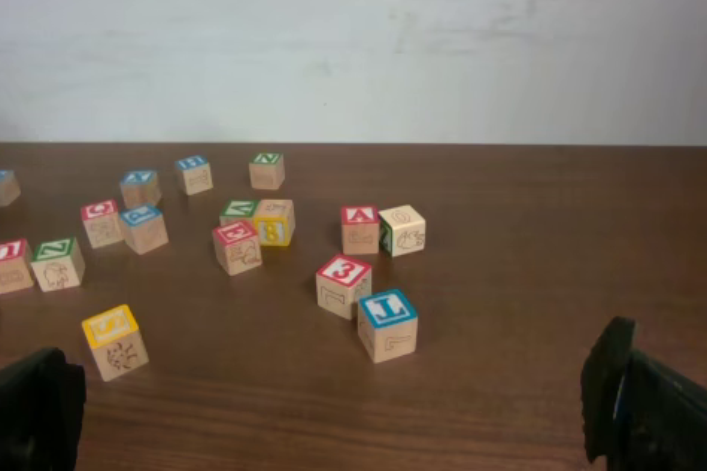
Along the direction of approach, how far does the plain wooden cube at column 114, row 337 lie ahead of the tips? 17 cm.
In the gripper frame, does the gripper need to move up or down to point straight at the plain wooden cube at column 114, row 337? Down.
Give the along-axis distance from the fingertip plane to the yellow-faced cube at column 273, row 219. 30 cm.
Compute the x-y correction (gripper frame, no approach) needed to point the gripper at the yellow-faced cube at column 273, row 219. Left by 3 cm; down by 12 cm.
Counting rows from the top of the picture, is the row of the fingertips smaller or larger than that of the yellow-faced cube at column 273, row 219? Larger.
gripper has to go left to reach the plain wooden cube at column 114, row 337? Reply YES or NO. YES.
